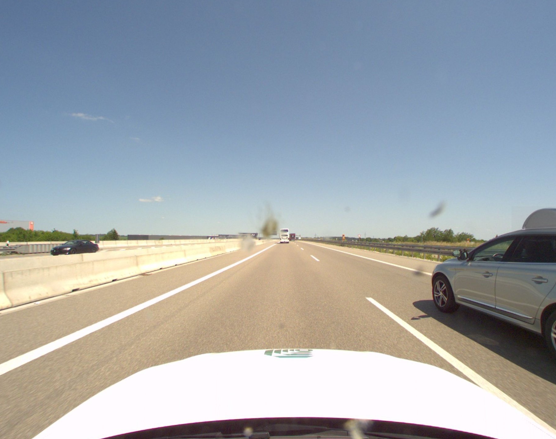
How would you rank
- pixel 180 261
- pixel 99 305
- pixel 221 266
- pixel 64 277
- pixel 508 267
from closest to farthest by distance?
pixel 508 267, pixel 99 305, pixel 64 277, pixel 221 266, pixel 180 261

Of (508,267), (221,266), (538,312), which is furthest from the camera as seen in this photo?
(221,266)

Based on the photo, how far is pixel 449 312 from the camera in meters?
5.81

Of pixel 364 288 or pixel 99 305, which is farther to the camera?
pixel 364 288

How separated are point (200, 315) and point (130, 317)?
1349 millimetres

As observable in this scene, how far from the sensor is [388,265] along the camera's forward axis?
15.6 meters

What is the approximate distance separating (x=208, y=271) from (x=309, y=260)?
7894 millimetres

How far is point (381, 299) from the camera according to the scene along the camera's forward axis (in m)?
7.06

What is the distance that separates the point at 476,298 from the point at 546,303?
1.34 meters

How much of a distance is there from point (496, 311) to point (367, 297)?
3.17 metres

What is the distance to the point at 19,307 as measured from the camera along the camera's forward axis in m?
6.81

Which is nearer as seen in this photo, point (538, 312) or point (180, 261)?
point (538, 312)

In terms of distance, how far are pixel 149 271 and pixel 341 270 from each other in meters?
8.69

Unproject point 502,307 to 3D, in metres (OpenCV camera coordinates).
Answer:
(3.29, 1.28, 4.23)

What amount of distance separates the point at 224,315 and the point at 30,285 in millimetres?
5377

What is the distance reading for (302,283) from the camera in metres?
9.74

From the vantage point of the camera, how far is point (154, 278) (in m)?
11.6

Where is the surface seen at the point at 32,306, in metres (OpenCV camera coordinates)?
(-5.75, 2.02, 7.02)

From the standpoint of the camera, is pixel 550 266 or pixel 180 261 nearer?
pixel 550 266

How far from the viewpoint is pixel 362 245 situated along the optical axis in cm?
3646

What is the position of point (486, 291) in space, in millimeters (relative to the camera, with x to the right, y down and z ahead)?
(3280, 1120, 4561)

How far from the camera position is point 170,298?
762 centimetres

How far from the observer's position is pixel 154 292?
8.58m
